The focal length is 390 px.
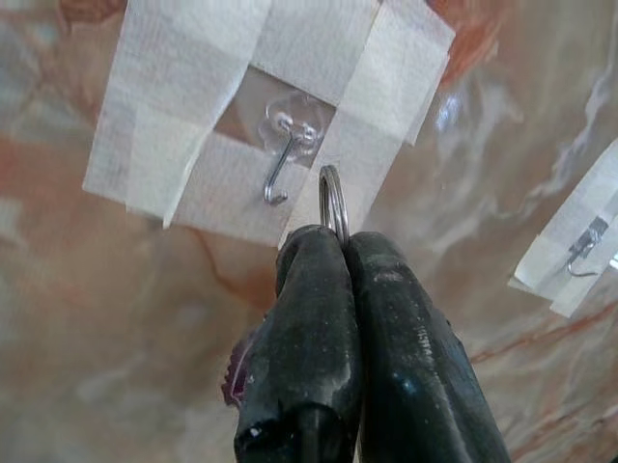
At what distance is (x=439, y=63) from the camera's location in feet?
0.46

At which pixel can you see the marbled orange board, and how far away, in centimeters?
[115, 310], 13.8 centimeters

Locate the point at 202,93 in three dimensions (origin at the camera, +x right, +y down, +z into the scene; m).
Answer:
(-0.030, -0.038, 0.113)

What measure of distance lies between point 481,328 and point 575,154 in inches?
4.17

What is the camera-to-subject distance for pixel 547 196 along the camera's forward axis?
19.3 centimetres

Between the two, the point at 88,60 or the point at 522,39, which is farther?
the point at 522,39

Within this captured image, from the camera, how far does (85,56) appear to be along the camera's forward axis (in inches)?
3.90

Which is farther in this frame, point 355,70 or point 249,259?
point 249,259

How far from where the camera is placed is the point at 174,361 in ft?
0.53

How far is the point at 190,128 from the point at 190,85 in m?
0.01

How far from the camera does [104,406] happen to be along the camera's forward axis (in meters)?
0.16

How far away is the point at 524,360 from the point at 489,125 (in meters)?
0.18

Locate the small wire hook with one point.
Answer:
(281, 161)

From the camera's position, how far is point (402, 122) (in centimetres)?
14.6

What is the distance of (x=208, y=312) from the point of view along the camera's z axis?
156mm

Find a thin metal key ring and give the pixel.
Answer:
[331, 201]

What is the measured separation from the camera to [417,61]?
0.444 feet

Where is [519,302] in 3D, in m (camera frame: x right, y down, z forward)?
(0.124, 0.045, 0.225)

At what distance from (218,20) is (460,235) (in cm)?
14.0

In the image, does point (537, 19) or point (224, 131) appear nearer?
point (224, 131)
